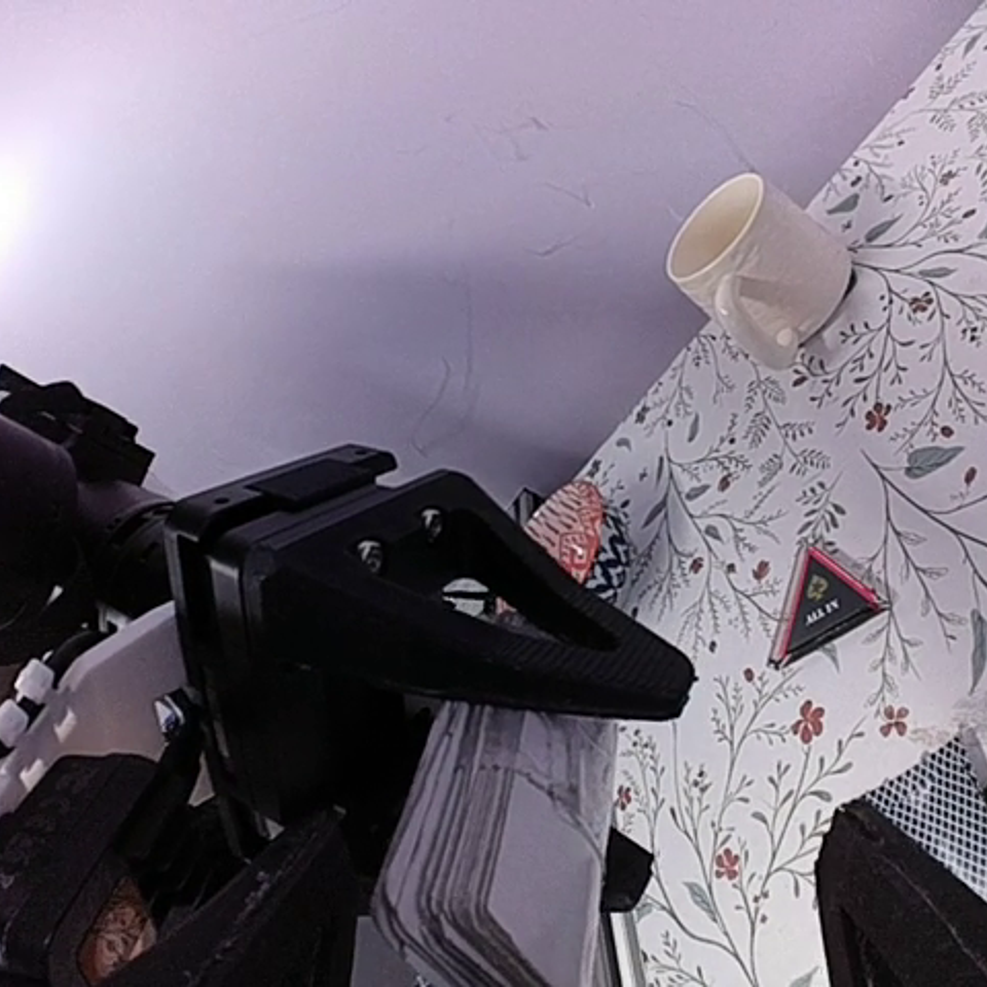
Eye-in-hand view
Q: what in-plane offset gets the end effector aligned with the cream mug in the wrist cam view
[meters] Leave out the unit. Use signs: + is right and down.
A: +0.109, -0.040
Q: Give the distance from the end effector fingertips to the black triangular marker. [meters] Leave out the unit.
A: 0.247
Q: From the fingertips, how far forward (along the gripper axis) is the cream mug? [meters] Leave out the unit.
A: 0.349
